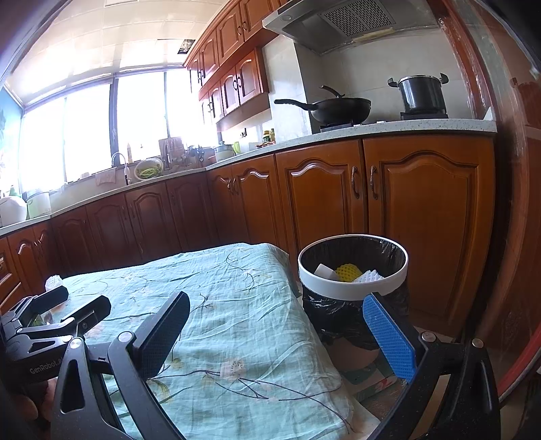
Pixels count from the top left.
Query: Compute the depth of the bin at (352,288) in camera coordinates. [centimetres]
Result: The bin at (352,288) lies at roughly 26.6 centimetres from the camera.
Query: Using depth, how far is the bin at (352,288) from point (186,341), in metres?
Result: The distance separating the bin at (352,288) and point (186,341) is roughly 0.237 metres.
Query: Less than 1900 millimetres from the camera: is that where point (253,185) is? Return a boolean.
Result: True
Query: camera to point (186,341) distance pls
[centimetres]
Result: Seen from the camera, point (186,341) lies at a depth of 23.3 centimetres.
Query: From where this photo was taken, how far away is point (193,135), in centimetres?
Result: The z-distance from the camera to point (193,135) is 213.7 centimetres.
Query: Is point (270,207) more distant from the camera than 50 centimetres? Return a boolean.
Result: True
